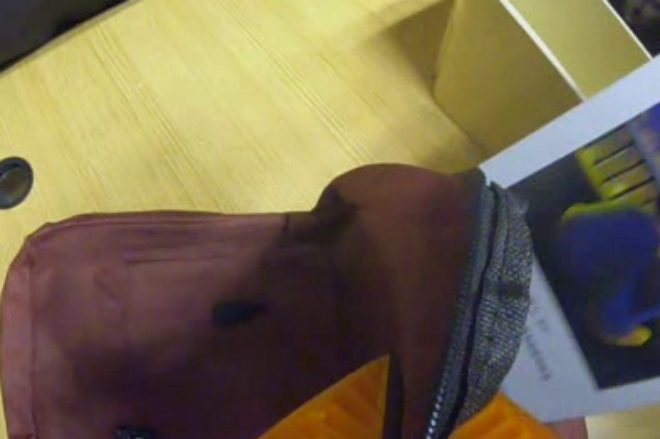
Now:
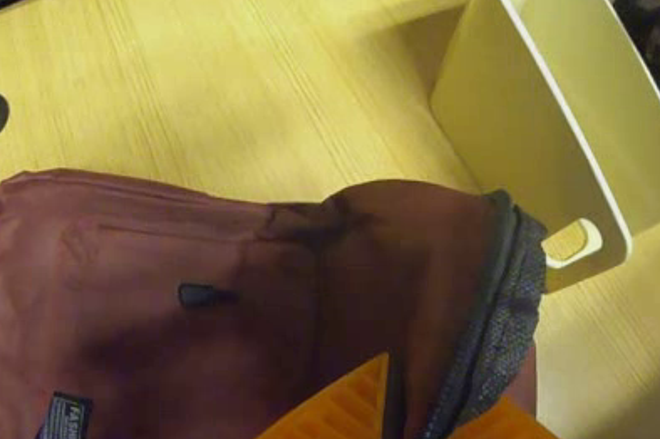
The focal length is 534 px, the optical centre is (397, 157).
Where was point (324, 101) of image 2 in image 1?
[336, 110]
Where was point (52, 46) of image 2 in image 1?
[60, 100]
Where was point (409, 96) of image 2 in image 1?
[413, 92]
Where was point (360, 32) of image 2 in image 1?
[355, 39]
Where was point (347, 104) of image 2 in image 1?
[357, 108]
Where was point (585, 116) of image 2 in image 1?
[583, 85]
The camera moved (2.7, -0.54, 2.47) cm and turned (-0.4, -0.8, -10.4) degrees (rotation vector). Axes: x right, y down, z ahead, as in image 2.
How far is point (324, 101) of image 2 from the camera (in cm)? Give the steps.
In image 1: (336, 110)
Lens distortion: too large to triangulate
Depth ≈ 48.4 cm
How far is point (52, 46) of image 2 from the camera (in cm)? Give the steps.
In image 1: (60, 100)
Lens distortion: too large to triangulate
Depth ≈ 45.7 cm
